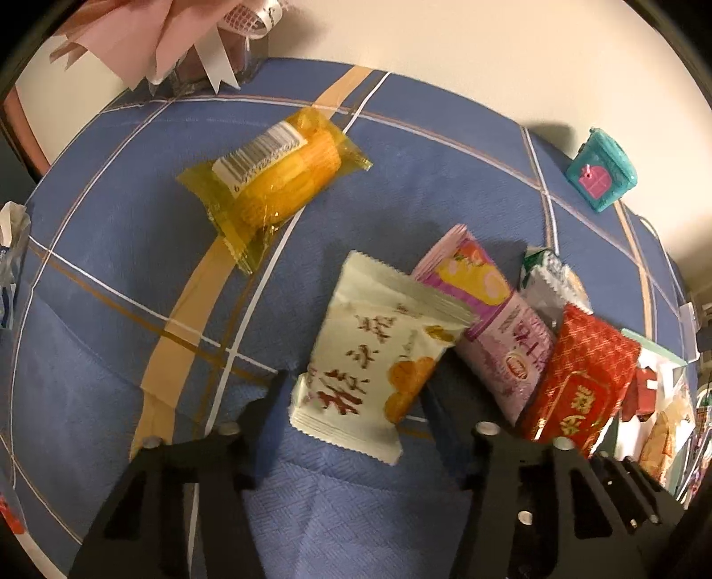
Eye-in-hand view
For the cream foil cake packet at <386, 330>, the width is 5.0 cm.
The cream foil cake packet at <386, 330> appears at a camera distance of 11.5 cm.
